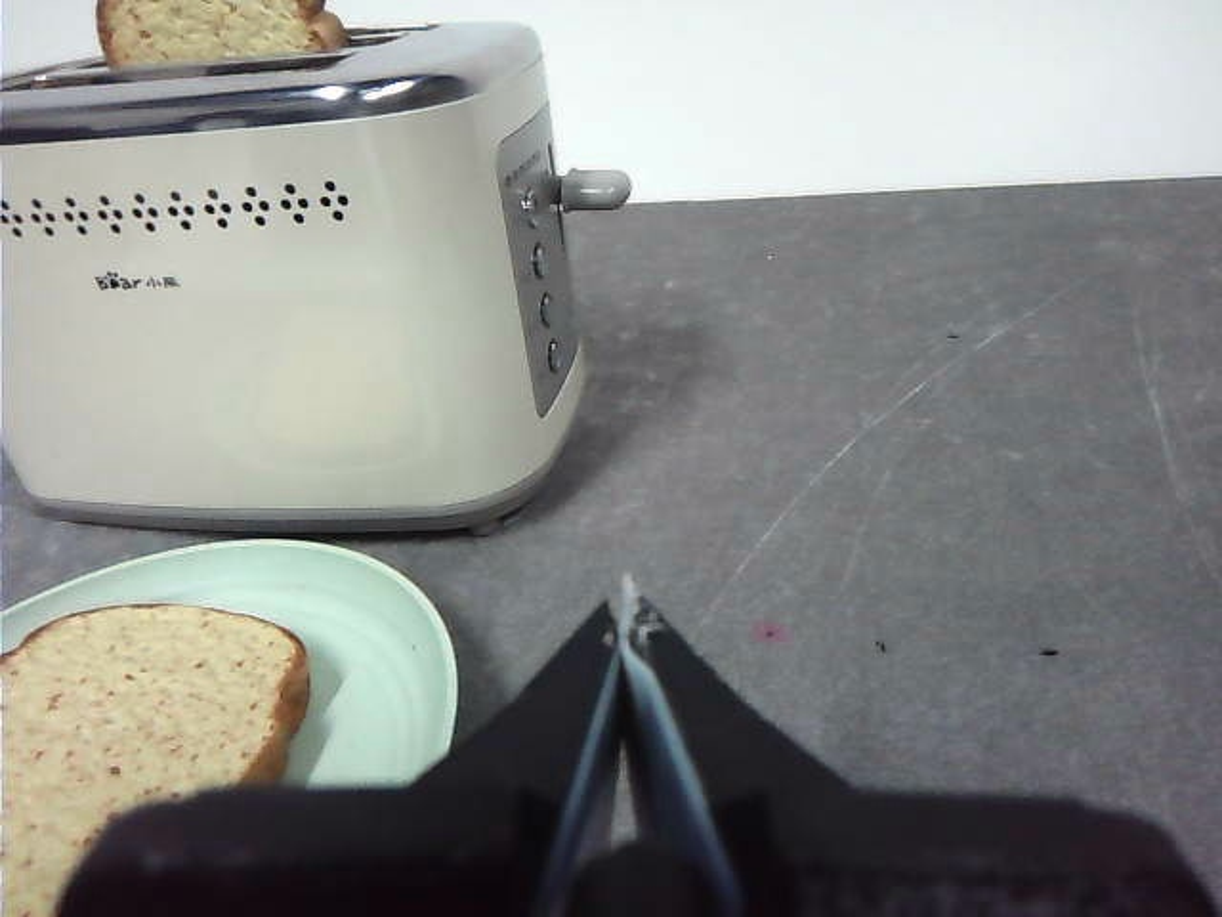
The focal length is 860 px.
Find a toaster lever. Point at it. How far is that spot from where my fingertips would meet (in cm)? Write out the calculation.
Where the fingertips would meet: pixel (625, 621), depth ≈ 13.4 cm
Toaster lever: pixel (592, 186), depth ≈ 36.0 cm
Ahead = object depth − fingertip depth = 36.0 − 13.4 = 22.6 cm
Right of the fingertips ≈ -1.4 cm
Down from the fingertips ≈ -13.8 cm
Distance = √(ahead² + right² + down²) = √(22.6² + (-1.4)² + (-13.8)²) = 26.5 cm
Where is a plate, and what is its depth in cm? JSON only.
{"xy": [392, 660], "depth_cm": 29.6}
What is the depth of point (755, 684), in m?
0.283
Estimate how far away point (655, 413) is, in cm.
44.0
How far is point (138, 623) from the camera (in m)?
0.301
